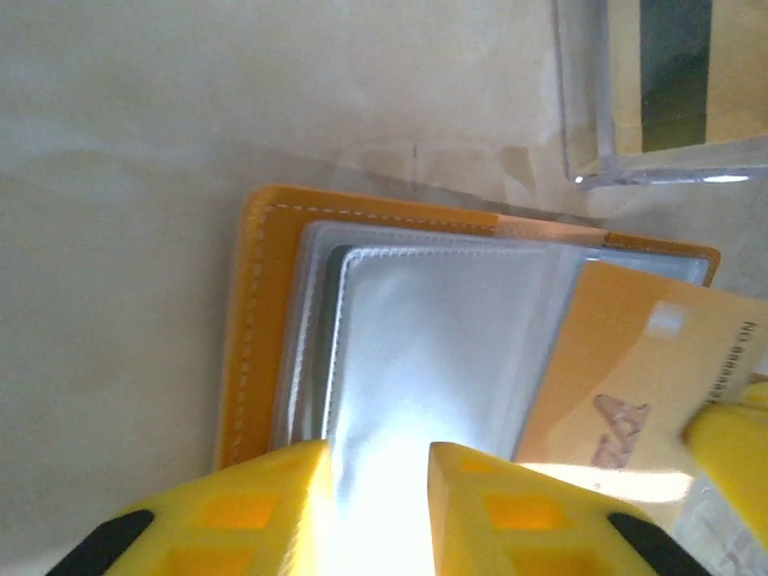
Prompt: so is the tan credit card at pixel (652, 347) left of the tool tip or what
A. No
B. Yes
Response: A

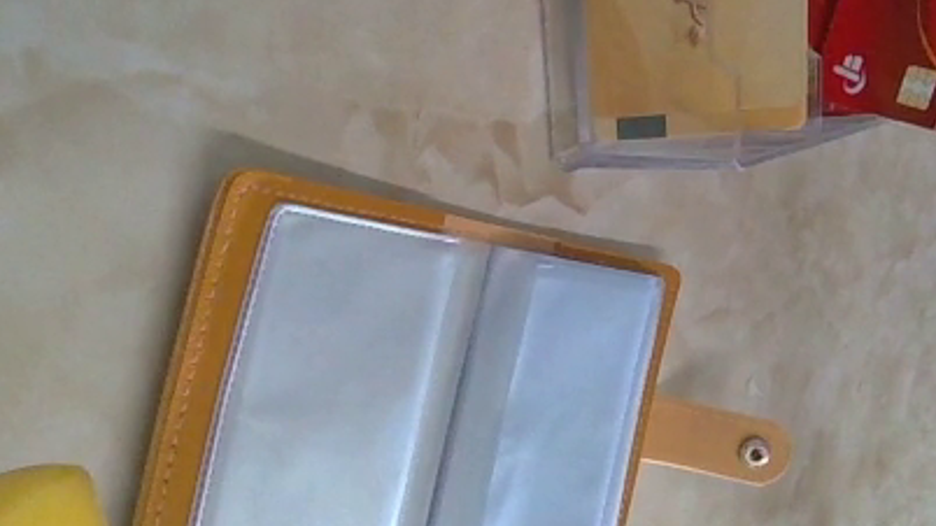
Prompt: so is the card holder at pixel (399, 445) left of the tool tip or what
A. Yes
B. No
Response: A

